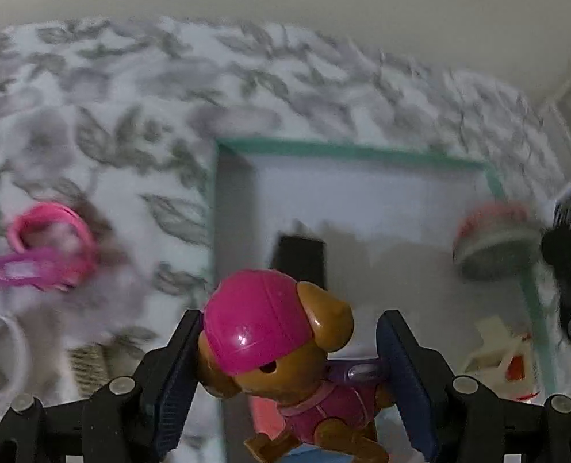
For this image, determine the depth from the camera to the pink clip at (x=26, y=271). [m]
Estimated at 0.154 meters.
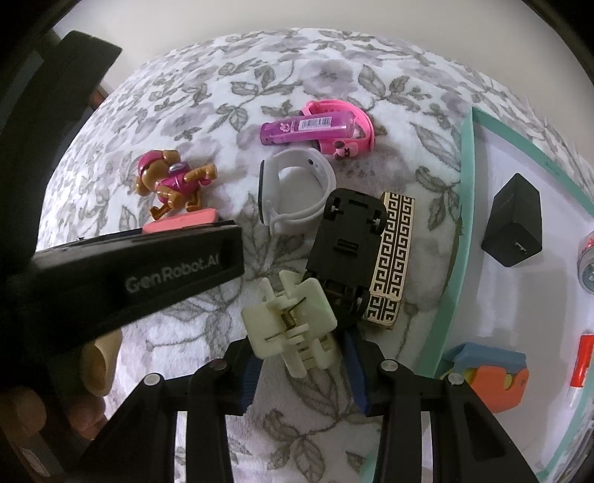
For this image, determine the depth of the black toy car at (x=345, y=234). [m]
Estimated at 0.112 meters.
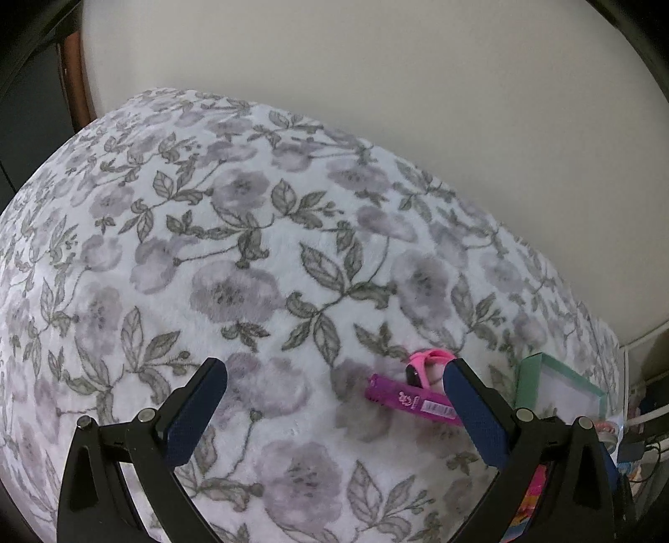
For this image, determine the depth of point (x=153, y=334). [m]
Estimated at 0.162 meters.
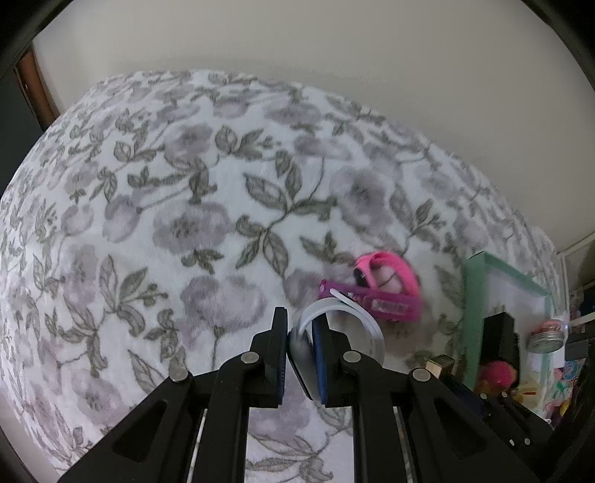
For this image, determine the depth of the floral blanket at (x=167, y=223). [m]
Estimated at 0.184 meters.
